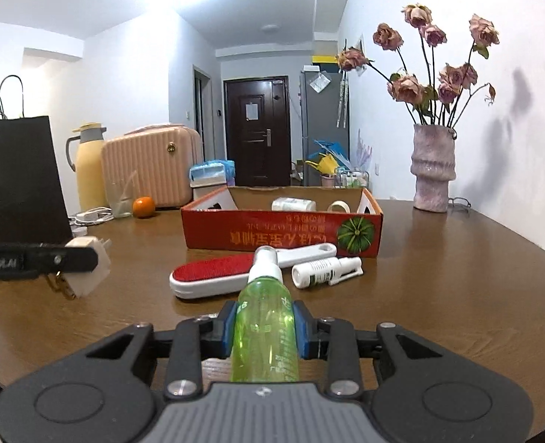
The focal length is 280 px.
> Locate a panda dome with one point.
not in the image
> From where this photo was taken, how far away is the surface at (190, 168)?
roughly 29.0in
